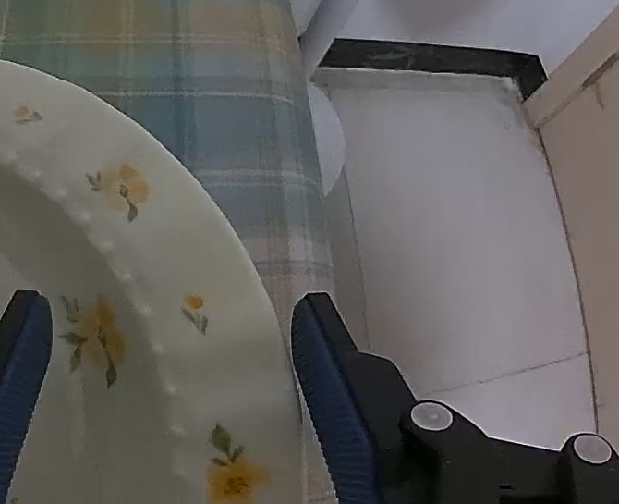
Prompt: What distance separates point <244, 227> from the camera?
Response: The range from the camera to point <244, 227> is 7.3 inches.

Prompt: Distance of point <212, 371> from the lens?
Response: Point <212, 371> appears at a camera distance of 4.4 inches.

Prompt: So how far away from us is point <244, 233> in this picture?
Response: The camera is separated from point <244, 233> by 7.3 inches.

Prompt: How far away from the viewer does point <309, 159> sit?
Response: The range from the camera to point <309, 159> is 8.1 inches.

